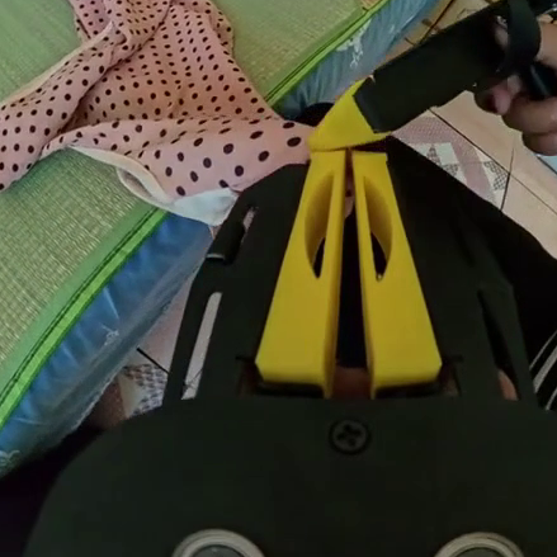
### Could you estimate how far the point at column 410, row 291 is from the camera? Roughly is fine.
77mm

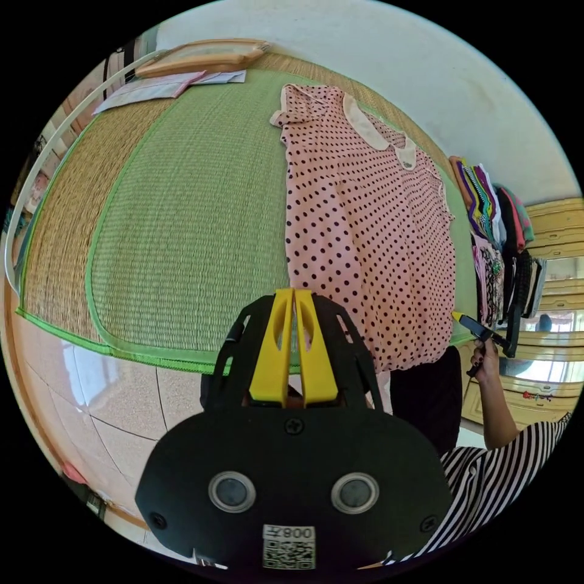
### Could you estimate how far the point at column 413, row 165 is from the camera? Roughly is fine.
397mm

